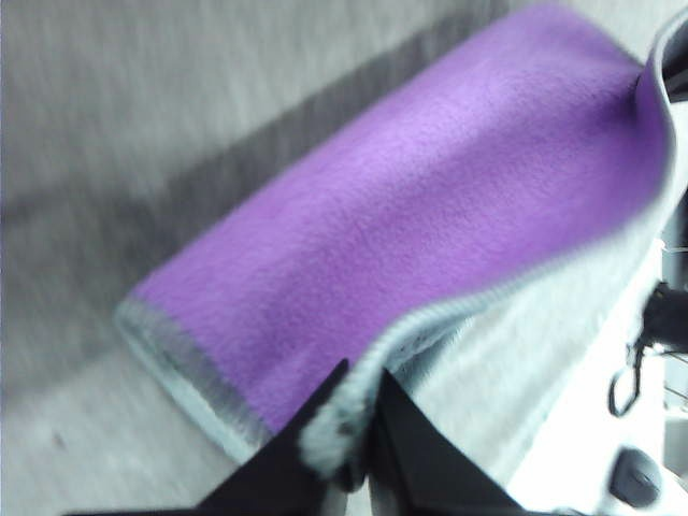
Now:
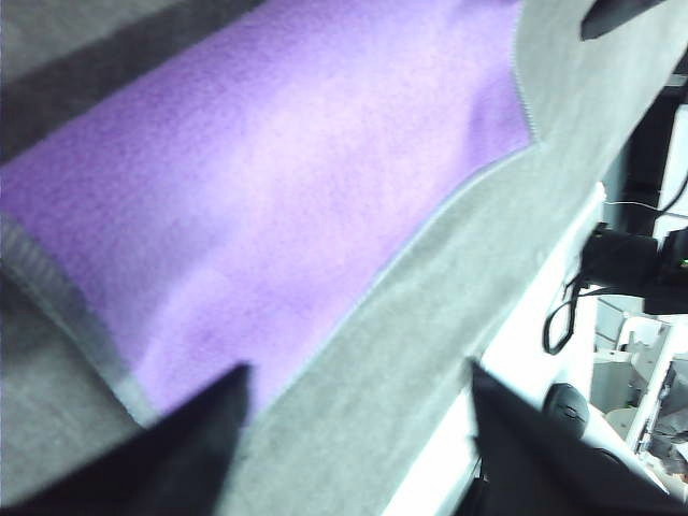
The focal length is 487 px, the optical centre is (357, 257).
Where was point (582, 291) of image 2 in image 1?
[646, 351]
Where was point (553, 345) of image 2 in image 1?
[619, 407]
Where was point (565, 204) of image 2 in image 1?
[623, 266]
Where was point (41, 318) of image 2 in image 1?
[171, 405]
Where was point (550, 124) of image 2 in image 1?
hidden
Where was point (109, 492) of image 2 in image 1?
on the gripper
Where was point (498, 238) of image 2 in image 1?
[556, 304]
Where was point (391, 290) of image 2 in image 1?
[456, 362]
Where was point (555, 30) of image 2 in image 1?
hidden
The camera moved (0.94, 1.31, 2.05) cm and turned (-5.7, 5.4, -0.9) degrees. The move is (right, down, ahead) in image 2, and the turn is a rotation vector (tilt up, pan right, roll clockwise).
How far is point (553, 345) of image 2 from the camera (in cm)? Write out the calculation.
Match in image 1: (619, 407)
Lens distortion: small
With the camera's turn undone = (619, 407) rotated by (5.7, -5.4, 0.9) degrees = (555, 354)
Disparity in y = 354 − 345 = 9 px, too small to triangulate
Depth ≈ 49.9 cm
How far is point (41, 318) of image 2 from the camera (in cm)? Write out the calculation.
Match in image 1: (171, 405)
Lens distortion: small
With the camera's turn undone = (171, 405) rotated by (5.7, -5.4, 0.9) degrees = (120, 355)
Disparity in x = 120 − 41 = 79 px
Pixels from centre = 120 − 357 = -237 px
Depth = (focal length × move right − pixels from centre × move ahead) / disparity = (487 × 0.94 − (-237) × 2.05) / 79 = (457.78 − (-485.85)) / 79 = 943.63 / 79 = 11.9 cm
